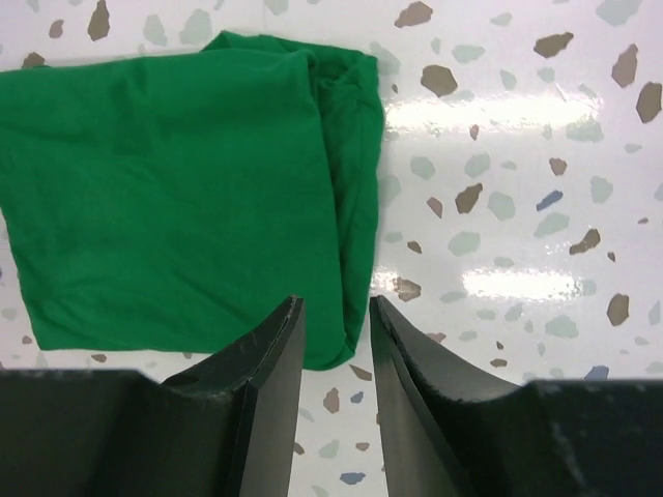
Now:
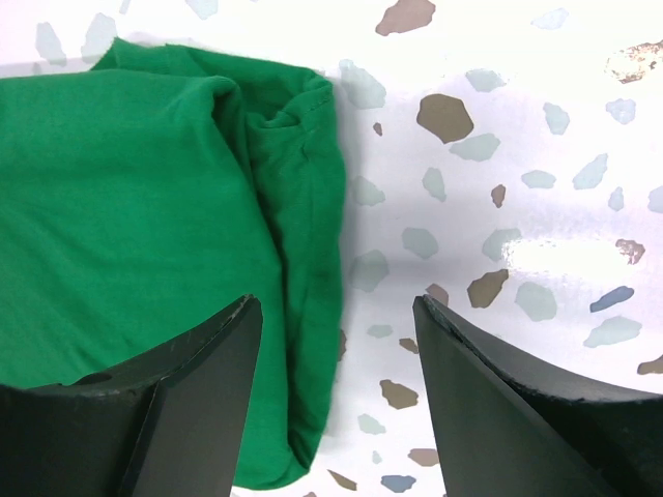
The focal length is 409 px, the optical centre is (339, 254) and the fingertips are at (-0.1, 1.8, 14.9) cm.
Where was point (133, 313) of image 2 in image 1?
[221, 236]
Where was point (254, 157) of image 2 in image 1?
[322, 109]
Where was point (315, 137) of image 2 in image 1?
[367, 91]
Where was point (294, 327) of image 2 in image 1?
[344, 238]
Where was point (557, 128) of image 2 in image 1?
[509, 86]
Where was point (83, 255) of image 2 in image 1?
[183, 190]
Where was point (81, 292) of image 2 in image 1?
[178, 222]
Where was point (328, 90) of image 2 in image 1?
[374, 61]
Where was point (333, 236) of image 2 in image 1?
[373, 164]
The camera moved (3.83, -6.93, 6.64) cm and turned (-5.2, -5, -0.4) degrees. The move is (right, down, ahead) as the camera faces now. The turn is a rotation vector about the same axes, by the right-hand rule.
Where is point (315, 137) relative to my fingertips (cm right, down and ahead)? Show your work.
Match in image 1: (367, 91)
Lens distortion: small
With the camera's turn undone = (367, 91) rotated by (5.2, 5, 0.4) degrees = (406, 45)
Parallax in y = 45 - 137 = -92 px
Pixels from centre = 45 - 254 = -209 px
Depth = (focal length * move down - pixels from centre * move ahead) / parallax = (409 * (-6.93) - (-209) * 6.64) / (-92) = (-2834.37 - (-1387.76)) / (-92) = -1446.61 / (-92) = 15.7 cm
Right of the camera = (x - centre x) * depth / focal length = (315 - 339) * 15.7 / 409 = -0.9 cm
Down from the camera = (y - centre y) * depth / focal length = (137 - 254) * 15.7 / 409 = -4.5 cm
Offset = (right, down, depth) - fingertips = (-0.9, -4.5, 15.7) - (-0.1, 1.8, 14.9) = (-0.8, -6.3, 0.8) cm
Would closing now pinch that exact spot? no
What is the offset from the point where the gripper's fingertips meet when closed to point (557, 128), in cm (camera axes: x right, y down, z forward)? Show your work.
Match in image 1: (509, 86)
Lens distortion: small
With the camera's turn undone = (509, 86) rotated by (5.2, 5, 0.4) degrees = (563, 34)
Parallax in y = 34 - 128 = -94 px
Pixels from centre = 34 - 254 = -220 px
Depth = (focal length * move down - pixels from centre * move ahead) / parallax = (409 * (-6.93) - (-220) * 6.64) / (-94) = (-2834.37 - (-1460.8)) / (-94) = -1373.57 / (-94) = 14.6 cm
Right of the camera ~ 7.9 cm
Down from the camera ~ -4.6 cm
Offset = (right, down, depth) - fingertips = (7.9, -4.6, 14.6) - (-0.1, 1.8, 14.9) = (8.0, -6.4, -0.3) cm
Would closing now pinch that exact spot? no
